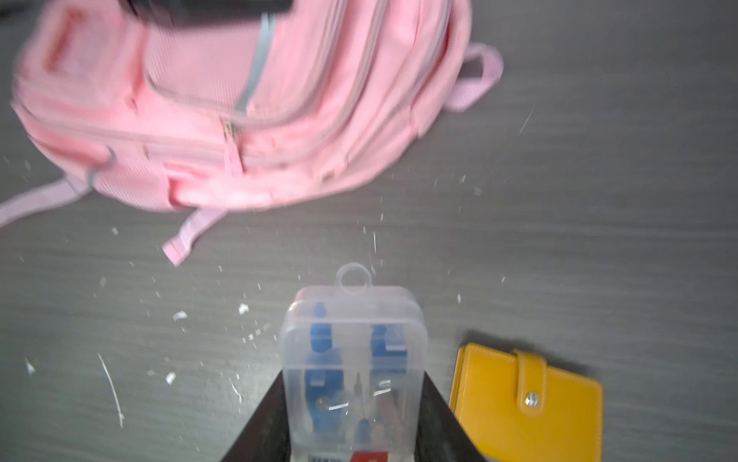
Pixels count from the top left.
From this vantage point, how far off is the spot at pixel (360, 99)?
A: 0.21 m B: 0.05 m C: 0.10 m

A

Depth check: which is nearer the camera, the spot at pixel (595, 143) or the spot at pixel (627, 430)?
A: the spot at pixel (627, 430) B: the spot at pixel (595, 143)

A

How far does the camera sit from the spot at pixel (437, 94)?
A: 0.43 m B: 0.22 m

B

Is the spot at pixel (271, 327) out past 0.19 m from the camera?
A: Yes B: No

A

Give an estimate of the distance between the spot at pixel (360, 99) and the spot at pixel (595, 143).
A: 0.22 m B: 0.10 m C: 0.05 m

A

